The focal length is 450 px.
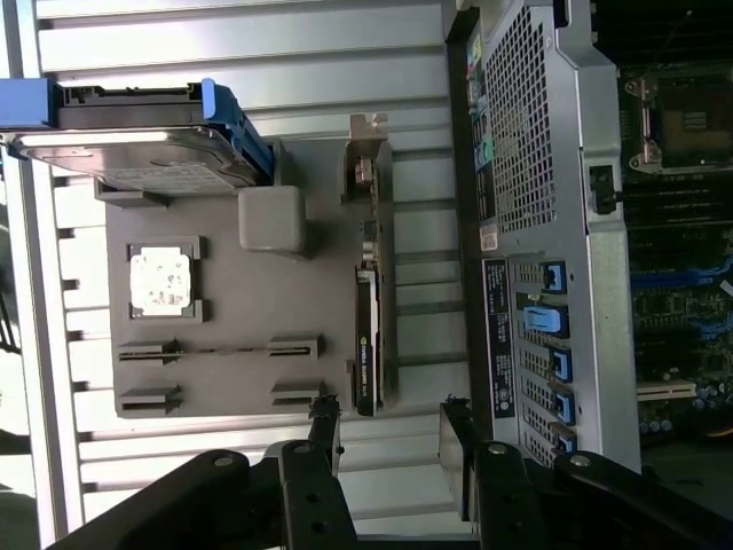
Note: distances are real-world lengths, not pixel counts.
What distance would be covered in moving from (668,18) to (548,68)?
0.681 ft

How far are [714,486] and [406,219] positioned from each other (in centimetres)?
26.4

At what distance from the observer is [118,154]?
0.694 ft

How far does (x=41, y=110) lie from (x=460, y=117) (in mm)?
254

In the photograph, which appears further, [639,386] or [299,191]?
[639,386]

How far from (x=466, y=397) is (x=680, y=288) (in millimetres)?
179

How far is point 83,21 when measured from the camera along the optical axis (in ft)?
1.123

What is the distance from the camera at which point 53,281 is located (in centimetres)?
34.6

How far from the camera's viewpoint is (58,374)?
349mm

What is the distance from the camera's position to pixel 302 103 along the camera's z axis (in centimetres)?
34.6

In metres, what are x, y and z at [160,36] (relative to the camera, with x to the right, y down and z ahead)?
(-0.157, -0.188, 0.343)

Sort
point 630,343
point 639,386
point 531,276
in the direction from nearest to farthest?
1. point 630,343
2. point 531,276
3. point 639,386

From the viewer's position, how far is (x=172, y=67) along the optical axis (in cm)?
34.4

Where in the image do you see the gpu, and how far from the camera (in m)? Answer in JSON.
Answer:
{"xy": [367, 332], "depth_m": 0.270}

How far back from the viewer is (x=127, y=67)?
0.344 m

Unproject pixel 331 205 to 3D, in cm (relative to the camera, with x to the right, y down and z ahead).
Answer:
(-2.5, -5.7, 34.2)

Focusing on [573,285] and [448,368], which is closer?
[573,285]

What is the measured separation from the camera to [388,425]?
355 mm
